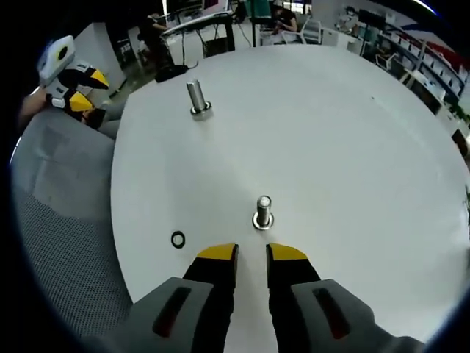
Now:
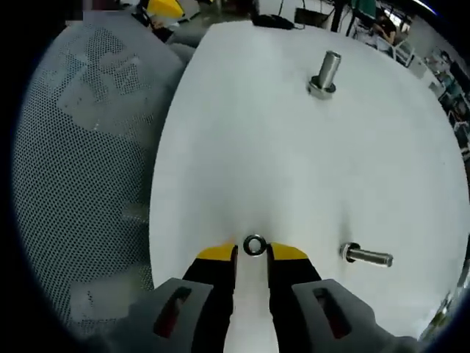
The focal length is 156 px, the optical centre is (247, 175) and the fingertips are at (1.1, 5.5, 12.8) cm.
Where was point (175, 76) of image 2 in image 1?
[109, 151]
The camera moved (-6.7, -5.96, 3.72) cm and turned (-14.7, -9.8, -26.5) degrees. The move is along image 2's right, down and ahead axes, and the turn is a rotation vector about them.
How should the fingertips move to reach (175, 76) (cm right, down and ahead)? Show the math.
In image 1: (109, 151)
Lens distortion: too large to triangulate
Depth by eye ≈ 19.2 cm
Right of the camera ≈ -11.6 cm
Down from the camera ≈ -15.9 cm
From the fingertips = (right, down, depth) - fingertips = (-11.6, -15.9, 19.2) - (1.1, 5.5, 12.8) = (-12.7, -21.4, 6.4) cm
Between the fingers? no
